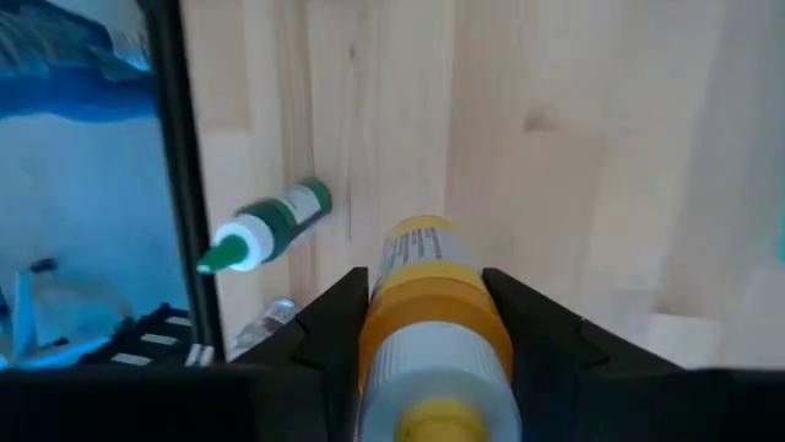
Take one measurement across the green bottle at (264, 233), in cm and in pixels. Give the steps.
Real size ≈ 3.3 cm
Endpoints: (251, 204), (275, 257)
Size in pixels = √((275 - 251)² + (257 - 204)²) = 58 px
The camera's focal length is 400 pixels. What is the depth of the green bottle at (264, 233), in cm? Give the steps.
Depth = focal length · real size / size in pixels = 400 · 3.3 / 58 = 22.8 cm
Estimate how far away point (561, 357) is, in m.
0.07
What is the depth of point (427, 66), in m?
0.25
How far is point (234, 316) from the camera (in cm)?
34.4
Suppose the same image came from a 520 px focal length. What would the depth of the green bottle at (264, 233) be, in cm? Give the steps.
Depth = focal length · real size / size in pixels = 520 · 3.3 / 58 = 29.6 cm
